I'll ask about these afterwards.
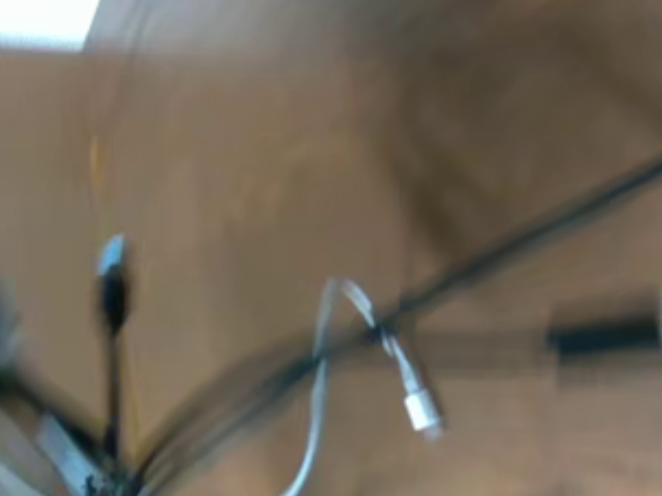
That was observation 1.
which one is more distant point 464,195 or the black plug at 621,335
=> Point 464,195.
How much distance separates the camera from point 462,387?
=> ~31.7 centimeters.
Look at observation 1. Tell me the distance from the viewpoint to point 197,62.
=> ~60.6 centimeters.
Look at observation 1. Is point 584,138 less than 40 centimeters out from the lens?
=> Yes.
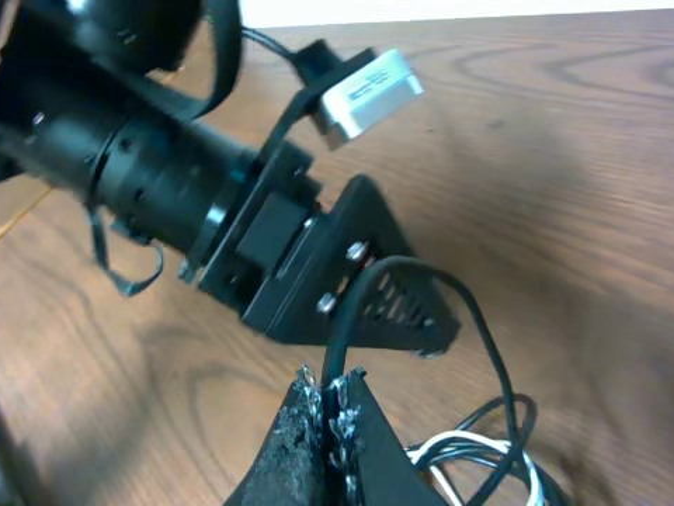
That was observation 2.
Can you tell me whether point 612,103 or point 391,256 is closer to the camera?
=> Point 391,256.
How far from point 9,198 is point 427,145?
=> ~73.6 centimeters.
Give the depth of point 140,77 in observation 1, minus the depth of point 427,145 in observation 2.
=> 28.9 centimeters.
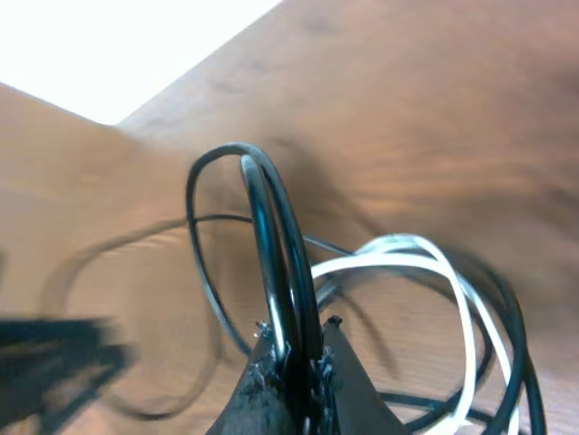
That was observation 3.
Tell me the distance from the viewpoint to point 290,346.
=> ~8.4 centimeters.
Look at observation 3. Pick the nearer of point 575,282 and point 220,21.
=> Point 575,282.
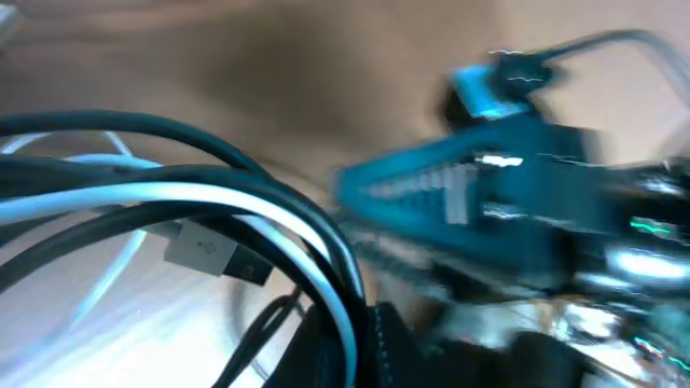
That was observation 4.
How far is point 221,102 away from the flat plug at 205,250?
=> ~23.7 centimeters.
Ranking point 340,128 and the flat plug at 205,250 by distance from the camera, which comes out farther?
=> Point 340,128.
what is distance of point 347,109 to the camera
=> ~38.5 centimeters.
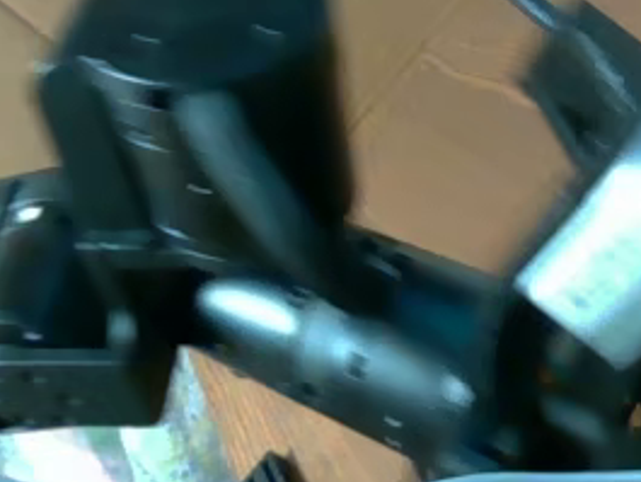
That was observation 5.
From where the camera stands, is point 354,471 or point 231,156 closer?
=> Point 231,156.
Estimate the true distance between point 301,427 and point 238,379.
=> ~15.3 centimeters.
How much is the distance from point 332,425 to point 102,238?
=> ~50.0 centimeters.
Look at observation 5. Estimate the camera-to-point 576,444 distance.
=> ~16.5 centimeters.
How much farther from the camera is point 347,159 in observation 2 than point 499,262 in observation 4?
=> 41.2 centimeters.
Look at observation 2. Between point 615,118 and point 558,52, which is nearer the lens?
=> Point 615,118.
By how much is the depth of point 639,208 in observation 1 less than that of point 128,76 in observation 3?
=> 56.4 centimeters.
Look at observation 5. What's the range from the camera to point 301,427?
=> ~70.5 centimeters.
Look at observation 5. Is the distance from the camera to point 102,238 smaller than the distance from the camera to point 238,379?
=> Yes.
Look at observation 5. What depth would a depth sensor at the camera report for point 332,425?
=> ~67.4 centimeters.
